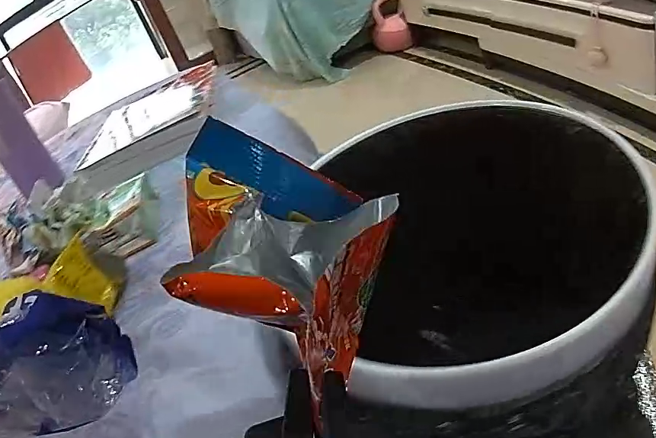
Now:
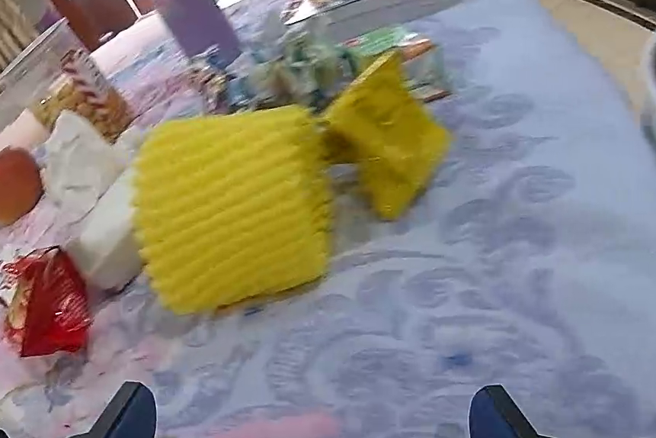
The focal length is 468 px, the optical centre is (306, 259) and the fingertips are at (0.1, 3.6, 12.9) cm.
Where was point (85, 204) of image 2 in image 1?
out of view
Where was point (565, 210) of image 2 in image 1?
[177, 344]
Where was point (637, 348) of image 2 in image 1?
out of view
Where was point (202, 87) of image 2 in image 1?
[3, 240]
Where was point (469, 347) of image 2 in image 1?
out of view
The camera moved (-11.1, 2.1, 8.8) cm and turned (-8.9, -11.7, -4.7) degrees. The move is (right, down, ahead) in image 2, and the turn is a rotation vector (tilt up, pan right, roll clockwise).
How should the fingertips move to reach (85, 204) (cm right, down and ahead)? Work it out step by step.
Same point in image 1: out of view, so can't triangulate
Estimated depth ≈ 26.2 cm
Right of the camera ≈ -13.5 cm
Down from the camera ≈ -3.4 cm
From the fingertips = (right, down, depth) - fingertips = (-13.5, -3.4, 26.2) - (0.1, 3.6, 12.9) = (-13.6, -7.0, 13.3) cm
Between the fingers? no
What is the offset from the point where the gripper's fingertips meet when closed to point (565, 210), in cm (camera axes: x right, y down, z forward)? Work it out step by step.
Same point in image 1: (177, 344)
Lens distortion: too large to triangulate
Estimated depth ≈ 14.8 cm
Right of the camera ≈ 9.2 cm
Down from the camera ≈ -1.8 cm
From the fingertips = (right, down, depth) - fingertips = (9.2, -1.8, 14.8) - (0.1, 3.6, 12.9) = (9.1, -5.4, 1.9) cm
Between the fingers? no
